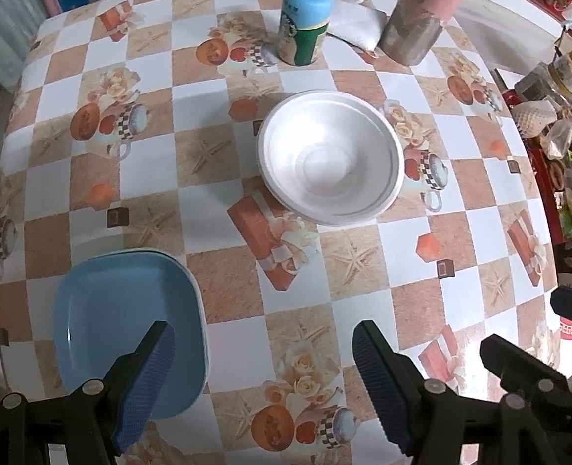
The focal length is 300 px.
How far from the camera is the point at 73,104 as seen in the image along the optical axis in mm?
282

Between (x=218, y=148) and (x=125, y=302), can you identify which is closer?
(x=125, y=302)

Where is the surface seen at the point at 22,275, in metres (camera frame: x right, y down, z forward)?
(-0.281, 0.043, 0.231)

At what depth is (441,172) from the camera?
32.4 centimetres

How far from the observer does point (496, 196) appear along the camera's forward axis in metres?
0.328

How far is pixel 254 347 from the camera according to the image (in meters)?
0.259

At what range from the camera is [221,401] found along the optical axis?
0.244 m

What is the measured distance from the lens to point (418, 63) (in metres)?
0.357

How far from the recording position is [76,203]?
26.1 centimetres

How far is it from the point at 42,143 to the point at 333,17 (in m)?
0.399

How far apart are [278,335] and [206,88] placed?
10.74 inches

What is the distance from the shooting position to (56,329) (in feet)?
0.656

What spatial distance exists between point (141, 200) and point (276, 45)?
0.826 feet

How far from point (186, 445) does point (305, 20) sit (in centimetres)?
43.7

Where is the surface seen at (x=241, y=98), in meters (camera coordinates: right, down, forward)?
(-0.047, -0.148, 0.310)

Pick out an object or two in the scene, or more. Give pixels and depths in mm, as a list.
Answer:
- green-capped bottle (305,17): 250 mm

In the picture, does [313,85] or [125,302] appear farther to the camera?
[313,85]

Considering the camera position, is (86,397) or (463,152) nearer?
(86,397)
